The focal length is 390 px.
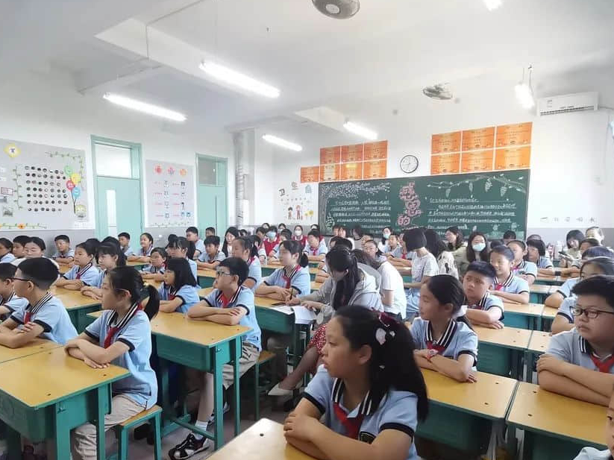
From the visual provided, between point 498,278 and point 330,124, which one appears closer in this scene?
point 498,278

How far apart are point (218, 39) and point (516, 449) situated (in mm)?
4965

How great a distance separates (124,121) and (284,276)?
5.17 m

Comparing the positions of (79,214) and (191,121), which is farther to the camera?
(191,121)

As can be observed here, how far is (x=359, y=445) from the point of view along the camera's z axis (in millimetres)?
1055

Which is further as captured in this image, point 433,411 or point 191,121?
point 191,121

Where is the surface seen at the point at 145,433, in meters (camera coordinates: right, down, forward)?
(-1.11, 1.39, 2.51)

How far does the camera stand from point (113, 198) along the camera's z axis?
22.8 feet

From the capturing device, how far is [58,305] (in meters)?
2.27

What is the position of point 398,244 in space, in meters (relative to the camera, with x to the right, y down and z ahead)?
(1.63, 0.29, 7.29)

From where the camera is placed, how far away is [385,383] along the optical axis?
49.0 inches

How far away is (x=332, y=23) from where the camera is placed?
4584 millimetres

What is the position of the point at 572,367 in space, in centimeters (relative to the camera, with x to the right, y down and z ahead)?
(105, 55, 163)

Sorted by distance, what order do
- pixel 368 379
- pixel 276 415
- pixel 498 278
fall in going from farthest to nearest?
pixel 498 278
pixel 276 415
pixel 368 379

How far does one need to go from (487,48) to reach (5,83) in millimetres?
6522

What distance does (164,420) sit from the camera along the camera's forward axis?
8.31 ft

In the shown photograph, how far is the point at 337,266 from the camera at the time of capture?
111 inches

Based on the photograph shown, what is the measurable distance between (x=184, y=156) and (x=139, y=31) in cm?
386

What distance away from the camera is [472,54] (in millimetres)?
4974

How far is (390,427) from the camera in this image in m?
1.11

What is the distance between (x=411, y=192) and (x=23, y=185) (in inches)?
278

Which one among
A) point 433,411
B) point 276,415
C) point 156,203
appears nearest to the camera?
point 433,411

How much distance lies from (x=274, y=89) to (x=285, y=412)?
3.49 metres
